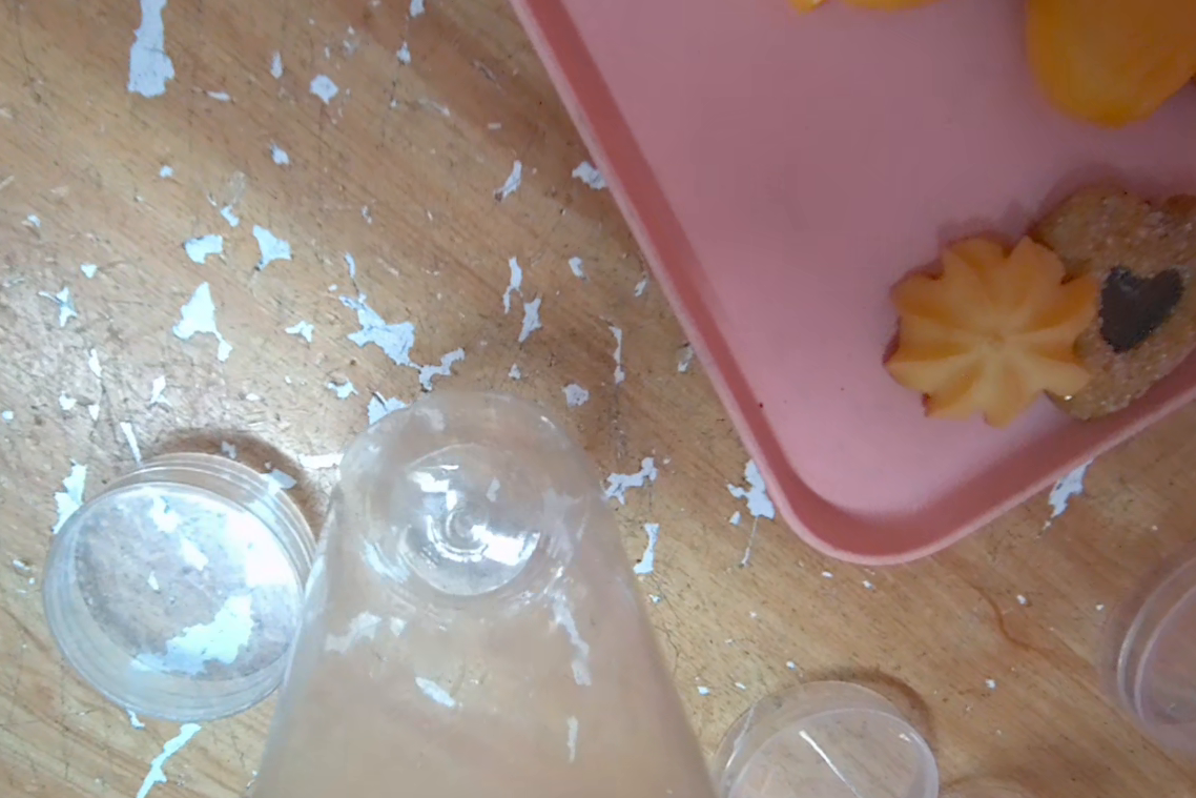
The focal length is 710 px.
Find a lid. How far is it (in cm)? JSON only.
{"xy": [182, 556], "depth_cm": 19.0}
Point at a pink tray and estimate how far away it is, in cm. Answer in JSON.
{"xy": [826, 140], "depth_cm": 16.4}
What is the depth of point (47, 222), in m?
0.163
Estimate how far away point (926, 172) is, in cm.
16.8
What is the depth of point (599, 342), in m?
0.178
